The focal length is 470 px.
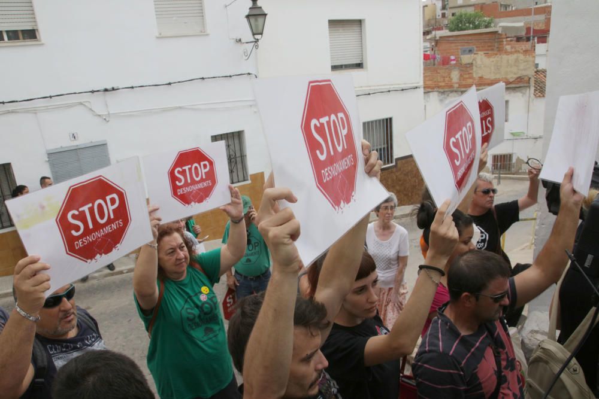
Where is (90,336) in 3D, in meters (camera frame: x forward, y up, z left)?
(2.68, -0.78, 1.20)

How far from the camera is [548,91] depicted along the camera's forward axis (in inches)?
181

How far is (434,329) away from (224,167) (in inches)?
91.5

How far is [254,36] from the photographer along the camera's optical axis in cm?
991

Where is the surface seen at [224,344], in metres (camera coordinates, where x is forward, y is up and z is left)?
(3.12, -0.96, 0.50)

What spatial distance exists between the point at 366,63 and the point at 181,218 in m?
10.3

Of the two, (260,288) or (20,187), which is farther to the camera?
(20,187)

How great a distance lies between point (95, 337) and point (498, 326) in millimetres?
2221

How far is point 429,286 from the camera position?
2.02 metres

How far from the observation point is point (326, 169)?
1.72 metres

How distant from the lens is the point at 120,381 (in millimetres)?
1557

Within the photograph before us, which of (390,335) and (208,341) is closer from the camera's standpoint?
(390,335)

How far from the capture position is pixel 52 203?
89.3 inches

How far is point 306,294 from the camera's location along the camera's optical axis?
2510 millimetres

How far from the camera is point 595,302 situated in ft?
7.86

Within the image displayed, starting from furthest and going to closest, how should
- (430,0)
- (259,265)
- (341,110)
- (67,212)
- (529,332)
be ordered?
(430,0)
(259,265)
(529,332)
(67,212)
(341,110)

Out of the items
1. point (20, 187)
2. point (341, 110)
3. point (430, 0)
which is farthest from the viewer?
point (430, 0)

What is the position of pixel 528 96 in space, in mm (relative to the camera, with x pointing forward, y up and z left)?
(22969, 5046, -11221)

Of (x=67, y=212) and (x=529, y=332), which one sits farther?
(x=529, y=332)

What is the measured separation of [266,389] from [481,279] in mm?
1285

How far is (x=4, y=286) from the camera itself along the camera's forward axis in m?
8.10

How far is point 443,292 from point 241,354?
166cm

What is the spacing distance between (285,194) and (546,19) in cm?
4481
